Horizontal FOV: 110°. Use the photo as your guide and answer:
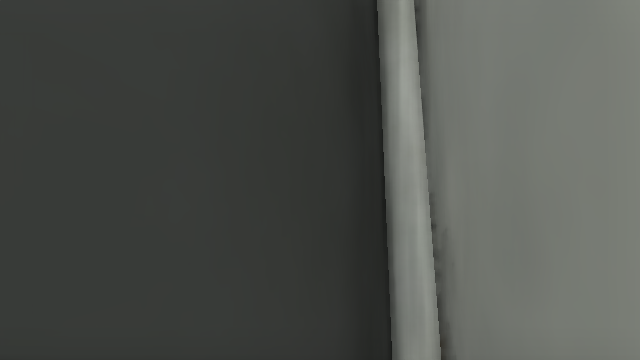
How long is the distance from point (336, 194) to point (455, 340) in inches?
6.47

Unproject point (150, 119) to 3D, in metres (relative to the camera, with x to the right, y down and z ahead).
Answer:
(-0.056, -0.020, 0.074)

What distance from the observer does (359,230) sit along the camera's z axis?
0.315m

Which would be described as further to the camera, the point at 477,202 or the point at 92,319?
the point at 477,202

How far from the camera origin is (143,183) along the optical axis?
7.1 centimetres

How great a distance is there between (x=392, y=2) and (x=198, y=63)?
783 mm

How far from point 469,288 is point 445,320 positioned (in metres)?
0.231

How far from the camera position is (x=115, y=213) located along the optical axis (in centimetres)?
6.4

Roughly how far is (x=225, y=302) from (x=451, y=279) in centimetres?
18.4

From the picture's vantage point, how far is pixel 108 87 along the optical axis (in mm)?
64

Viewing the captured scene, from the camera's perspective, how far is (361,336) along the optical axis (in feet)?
0.950

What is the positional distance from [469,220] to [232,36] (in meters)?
0.144

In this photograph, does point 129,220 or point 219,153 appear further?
point 219,153

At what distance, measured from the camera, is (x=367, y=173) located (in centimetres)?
38.9

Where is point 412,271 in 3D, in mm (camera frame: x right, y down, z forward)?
(214, 212, 523)

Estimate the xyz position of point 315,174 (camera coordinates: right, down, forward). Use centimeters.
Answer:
(-0.4, -0.5, 19.1)

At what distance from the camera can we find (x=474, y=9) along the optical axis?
0.075 m

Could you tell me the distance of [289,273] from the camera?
5.70 inches

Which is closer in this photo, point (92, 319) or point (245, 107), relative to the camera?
point (92, 319)

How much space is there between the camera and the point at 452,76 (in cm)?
12.3

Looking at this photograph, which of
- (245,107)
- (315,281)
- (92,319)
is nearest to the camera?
(92,319)

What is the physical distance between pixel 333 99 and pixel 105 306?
234mm

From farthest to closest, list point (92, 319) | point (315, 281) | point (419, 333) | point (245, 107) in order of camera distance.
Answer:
1. point (419, 333)
2. point (315, 281)
3. point (245, 107)
4. point (92, 319)
